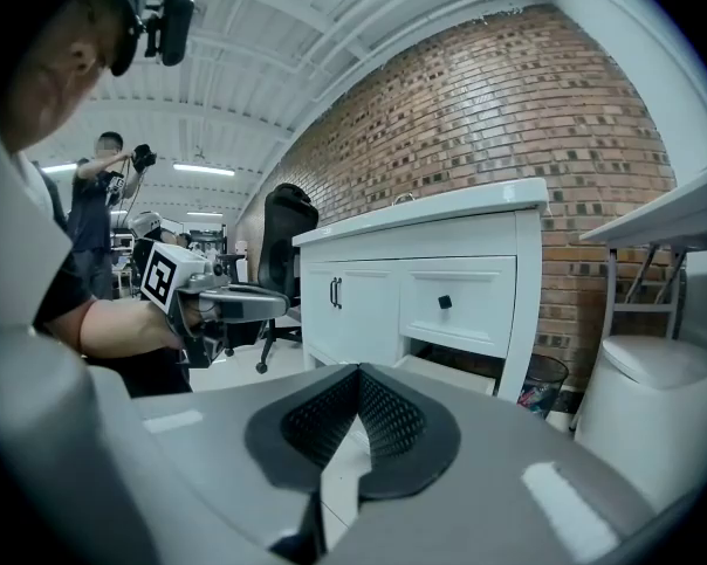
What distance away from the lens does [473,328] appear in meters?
0.346

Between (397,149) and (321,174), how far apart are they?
90.8 cm

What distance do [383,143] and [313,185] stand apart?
939mm

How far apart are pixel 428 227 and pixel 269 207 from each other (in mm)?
893

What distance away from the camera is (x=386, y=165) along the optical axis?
995 millimetres

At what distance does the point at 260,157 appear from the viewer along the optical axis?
2831 millimetres

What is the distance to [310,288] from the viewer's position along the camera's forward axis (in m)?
0.876

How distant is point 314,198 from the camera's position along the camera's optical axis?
168.7 cm

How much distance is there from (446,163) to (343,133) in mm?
1070

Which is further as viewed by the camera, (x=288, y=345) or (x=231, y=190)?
(x=231, y=190)

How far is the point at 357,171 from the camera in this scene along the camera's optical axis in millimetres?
1196

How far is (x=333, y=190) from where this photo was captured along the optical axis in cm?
143.9

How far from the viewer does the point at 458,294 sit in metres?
0.369

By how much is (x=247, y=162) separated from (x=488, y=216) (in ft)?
14.180

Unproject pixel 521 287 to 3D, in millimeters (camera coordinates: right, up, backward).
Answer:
(319, -10, -260)

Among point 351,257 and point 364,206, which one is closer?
point 351,257

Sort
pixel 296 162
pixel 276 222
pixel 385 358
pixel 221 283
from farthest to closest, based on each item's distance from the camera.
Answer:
pixel 296 162 > pixel 276 222 > pixel 385 358 > pixel 221 283

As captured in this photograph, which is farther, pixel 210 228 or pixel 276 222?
pixel 210 228

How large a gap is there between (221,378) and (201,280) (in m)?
1.044

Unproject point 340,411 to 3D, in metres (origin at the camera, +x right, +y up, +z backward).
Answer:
(-0.008, -0.071, -0.085)

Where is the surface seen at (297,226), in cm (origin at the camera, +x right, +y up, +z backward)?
(-36.3, 36.5, -109.7)

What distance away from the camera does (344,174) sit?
1311mm

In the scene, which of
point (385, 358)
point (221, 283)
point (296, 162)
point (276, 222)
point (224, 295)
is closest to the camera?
point (224, 295)
